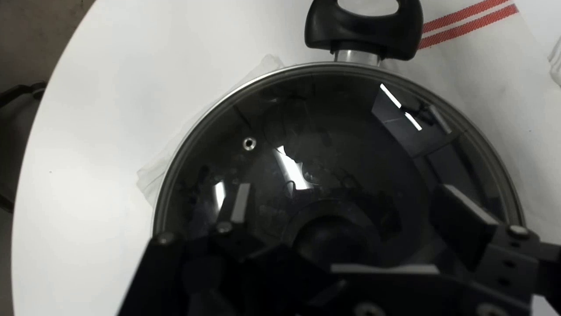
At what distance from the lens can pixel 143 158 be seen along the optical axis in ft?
1.19

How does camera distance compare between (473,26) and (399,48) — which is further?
(473,26)

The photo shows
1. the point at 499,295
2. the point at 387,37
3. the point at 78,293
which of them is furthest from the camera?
the point at 78,293

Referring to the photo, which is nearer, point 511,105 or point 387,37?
point 387,37

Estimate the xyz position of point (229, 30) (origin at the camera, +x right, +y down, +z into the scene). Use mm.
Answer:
(-57, -144, 359)

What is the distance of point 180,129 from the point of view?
359 mm

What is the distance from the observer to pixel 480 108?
322 mm

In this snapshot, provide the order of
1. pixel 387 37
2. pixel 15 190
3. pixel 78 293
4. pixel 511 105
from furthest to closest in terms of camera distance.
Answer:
1. pixel 15 190
2. pixel 78 293
3. pixel 511 105
4. pixel 387 37

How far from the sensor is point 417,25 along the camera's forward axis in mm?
227

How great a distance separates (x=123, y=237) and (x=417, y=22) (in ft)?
1.16

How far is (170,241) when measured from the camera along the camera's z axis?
0.340 feet

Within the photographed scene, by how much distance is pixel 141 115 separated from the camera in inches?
14.33

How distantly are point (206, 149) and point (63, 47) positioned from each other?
1.27m

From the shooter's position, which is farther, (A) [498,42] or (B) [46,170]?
(B) [46,170]

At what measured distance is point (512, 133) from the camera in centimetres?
31.8

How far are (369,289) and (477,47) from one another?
1.085 ft

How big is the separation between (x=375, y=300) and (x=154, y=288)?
0.06 metres

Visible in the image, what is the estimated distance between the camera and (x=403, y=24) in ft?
0.74

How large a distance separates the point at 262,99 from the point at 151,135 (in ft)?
0.59

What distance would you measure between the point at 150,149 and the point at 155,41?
125mm

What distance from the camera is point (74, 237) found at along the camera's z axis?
1.193ft

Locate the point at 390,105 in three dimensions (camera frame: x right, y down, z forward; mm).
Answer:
(78, -39, 230)

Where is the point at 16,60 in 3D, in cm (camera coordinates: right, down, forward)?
(-99.7, -37.1, 121.3)
